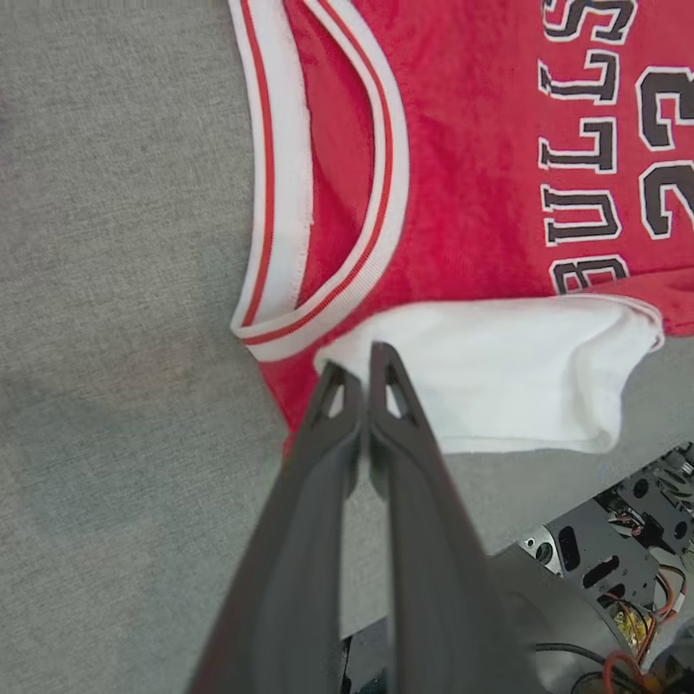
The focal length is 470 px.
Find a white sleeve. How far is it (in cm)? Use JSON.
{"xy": [520, 362], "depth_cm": 15.5}
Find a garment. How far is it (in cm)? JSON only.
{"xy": [520, 150], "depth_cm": 22.1}
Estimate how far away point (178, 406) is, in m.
0.18
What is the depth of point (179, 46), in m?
0.17
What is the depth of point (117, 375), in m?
0.17
